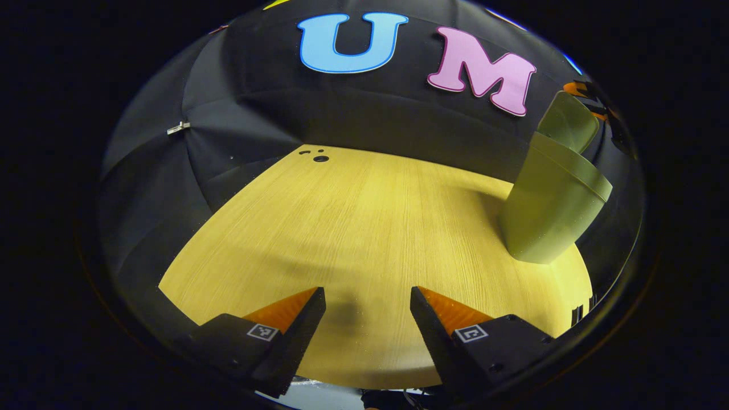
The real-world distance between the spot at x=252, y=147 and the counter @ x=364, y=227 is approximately 24 inches.
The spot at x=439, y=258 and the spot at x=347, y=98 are 23 inches apart.
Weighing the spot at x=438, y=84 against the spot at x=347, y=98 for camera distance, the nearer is the spot at x=438, y=84.
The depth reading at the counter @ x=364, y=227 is 14 inches.
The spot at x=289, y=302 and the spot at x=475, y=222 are 17 inches apart.
